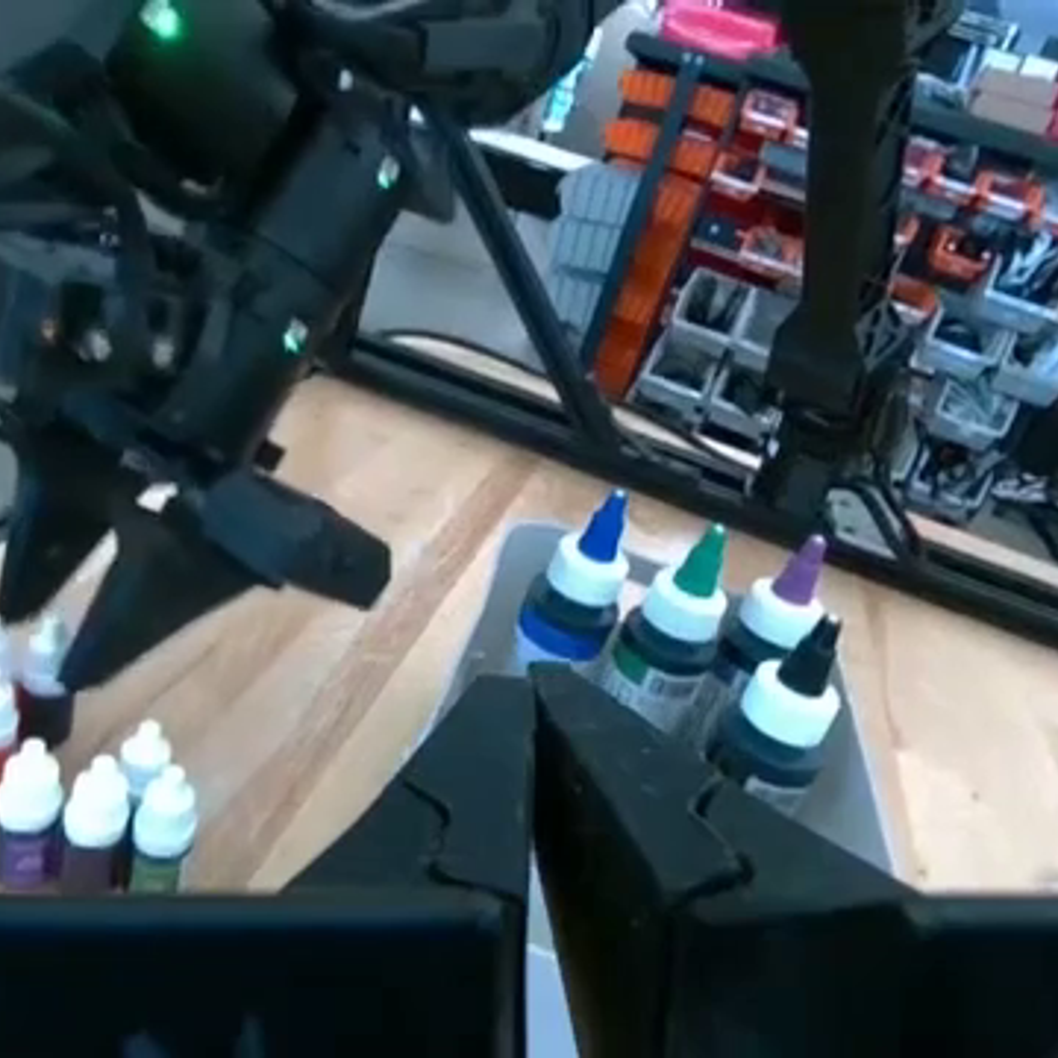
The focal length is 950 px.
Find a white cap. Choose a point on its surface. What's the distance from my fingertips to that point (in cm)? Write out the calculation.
Where the fingertips would meet: at (524, 693), depth ≈ 10.9 cm
White cap: at (166, 818), depth ≈ 26.9 cm
Ahead = object depth − fingertip depth = 26.9 − 10.9 = 16.0 cm
Right of the fingertips ≈ -8.6 cm
Down from the fingertips ≈ 6.3 cm
Total distance = √(ahead² + right² + down²) = √(16.0² + (-8.6)² + 6.3²) = 19.2 cm
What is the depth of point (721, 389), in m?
2.218
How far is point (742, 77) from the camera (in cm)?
221.8
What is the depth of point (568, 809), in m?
0.082
